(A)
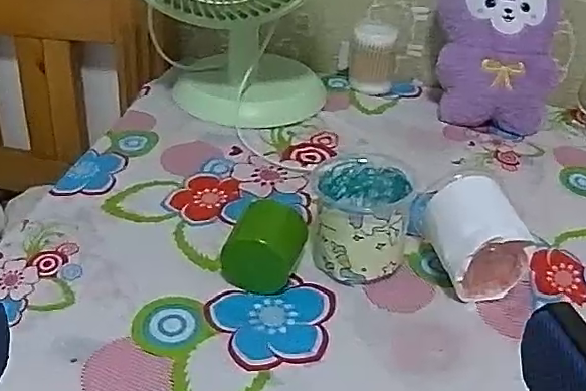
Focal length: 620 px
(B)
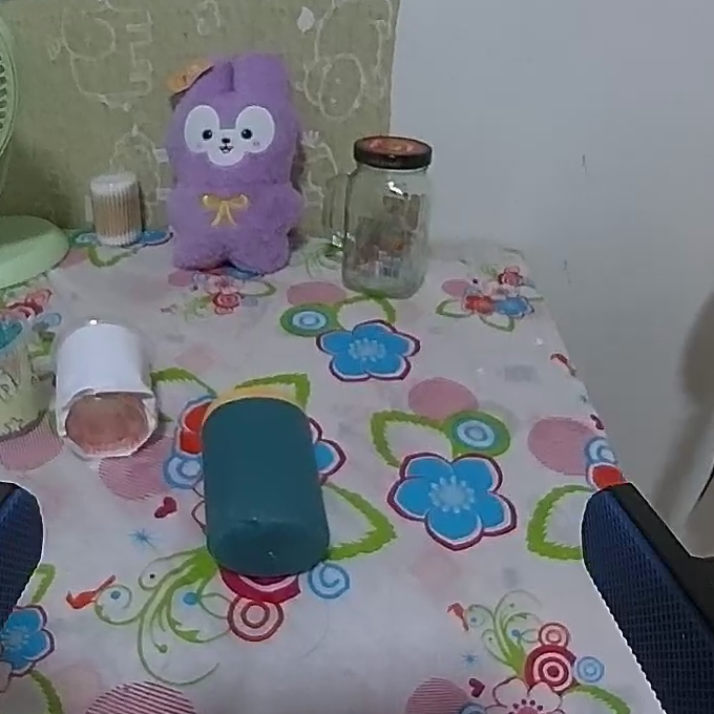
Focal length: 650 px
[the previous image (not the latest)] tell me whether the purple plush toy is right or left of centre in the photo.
right
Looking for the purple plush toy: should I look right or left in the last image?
left
